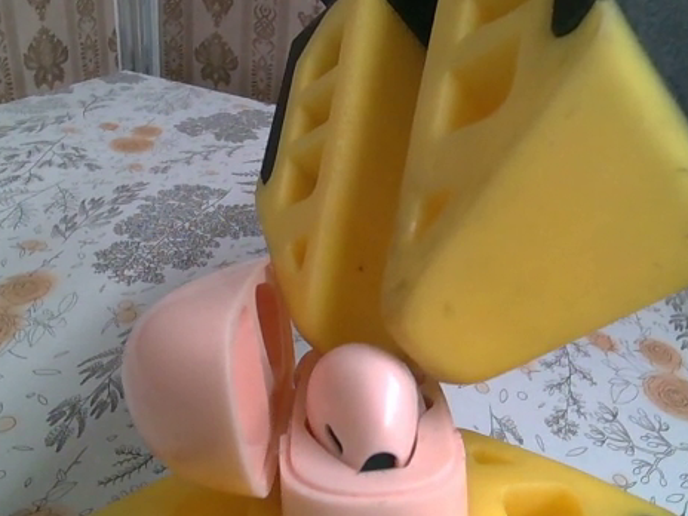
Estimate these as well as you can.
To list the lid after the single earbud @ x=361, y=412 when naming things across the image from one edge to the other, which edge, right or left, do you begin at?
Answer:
right
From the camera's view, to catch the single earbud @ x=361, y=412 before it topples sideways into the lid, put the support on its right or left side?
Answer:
left
